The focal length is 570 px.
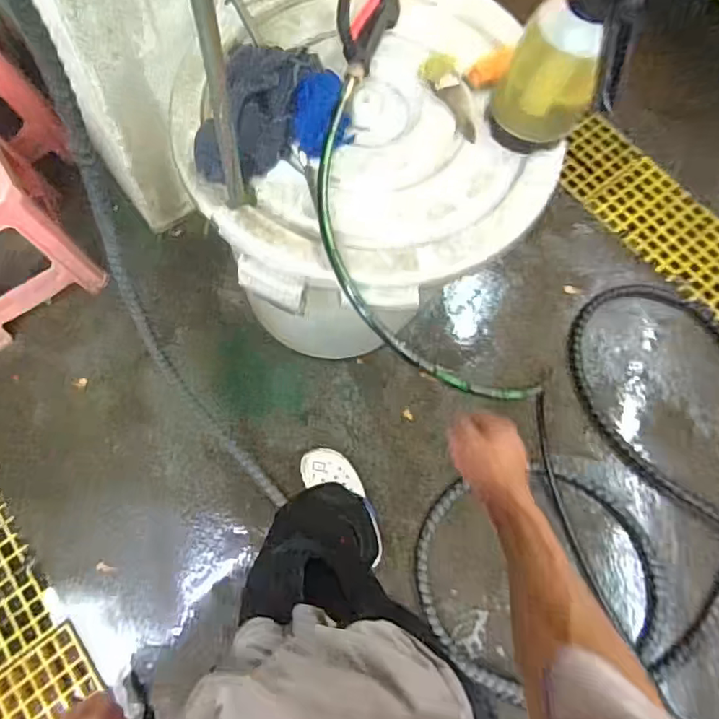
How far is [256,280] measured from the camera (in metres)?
0.819

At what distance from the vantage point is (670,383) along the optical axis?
5.085 feet

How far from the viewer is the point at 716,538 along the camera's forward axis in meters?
1.440

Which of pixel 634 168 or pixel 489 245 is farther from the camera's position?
pixel 634 168

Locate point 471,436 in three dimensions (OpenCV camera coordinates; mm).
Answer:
(119, 81, 672)

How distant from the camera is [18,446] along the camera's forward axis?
1326 millimetres

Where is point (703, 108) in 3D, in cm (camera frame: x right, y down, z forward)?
(111.3, -84.1, 196.8)

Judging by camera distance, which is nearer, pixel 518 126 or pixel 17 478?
pixel 518 126

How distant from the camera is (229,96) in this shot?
763mm

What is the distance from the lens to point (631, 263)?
5.248 feet

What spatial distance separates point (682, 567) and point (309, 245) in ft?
3.832

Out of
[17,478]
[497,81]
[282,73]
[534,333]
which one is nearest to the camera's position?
[282,73]

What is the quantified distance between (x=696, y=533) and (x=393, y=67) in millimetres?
1226

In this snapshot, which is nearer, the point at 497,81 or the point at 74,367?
the point at 497,81

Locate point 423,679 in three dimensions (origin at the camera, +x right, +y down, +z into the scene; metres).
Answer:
(0.044, 0.245, 0.487)

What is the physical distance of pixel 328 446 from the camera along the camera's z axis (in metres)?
1.425

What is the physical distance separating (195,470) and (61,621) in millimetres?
432

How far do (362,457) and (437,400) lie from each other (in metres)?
0.229

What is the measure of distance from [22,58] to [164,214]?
0.499m

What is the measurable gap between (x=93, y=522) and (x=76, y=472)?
126 millimetres

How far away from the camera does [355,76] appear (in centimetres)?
82.1

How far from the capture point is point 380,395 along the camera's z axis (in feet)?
4.764

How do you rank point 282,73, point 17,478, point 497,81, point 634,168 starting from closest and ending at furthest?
1. point 282,73
2. point 497,81
3. point 17,478
4. point 634,168
